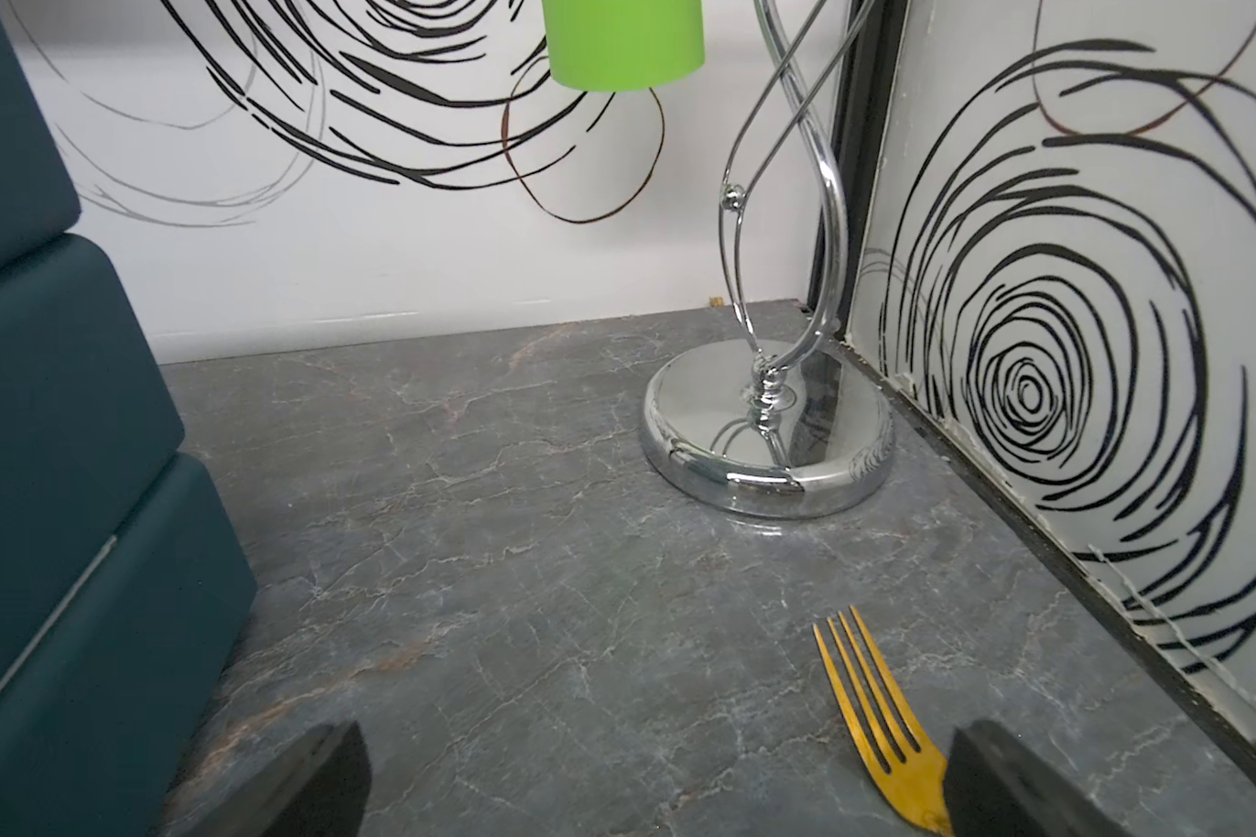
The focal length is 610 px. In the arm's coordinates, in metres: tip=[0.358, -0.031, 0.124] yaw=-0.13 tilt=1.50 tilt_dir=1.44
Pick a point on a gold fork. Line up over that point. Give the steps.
Gold fork: pixel (881, 711)
Going straight down, the gripper lands: below the image
Error right in the image ~ 0.076 m
Error up in the image ~ 0.083 m
Image right, in the arm's axes = (cos(yaw), sin(yaw)) = (cos(-0.13), sin(-0.13)) = (0.992, -0.130)
Image up, in the arm's axes = (-sin(yaw), cos(yaw)) = (0.130, 0.992)
Move = error right * image right + error up * image up = 0.076 * (0.992, -0.130) + 0.083 * (0.130, 0.992) = (0.086, 0.072) m
Goal = tip + move = (0.358, -0.031) + (0.086, 0.072) = (0.444, 0.041) m
Length of the move = sqrt(0.086**2 + 0.072**2) = 0.112 m
Lined up before the move (within 0.02 m)? 0.112 >= 0.02, so no
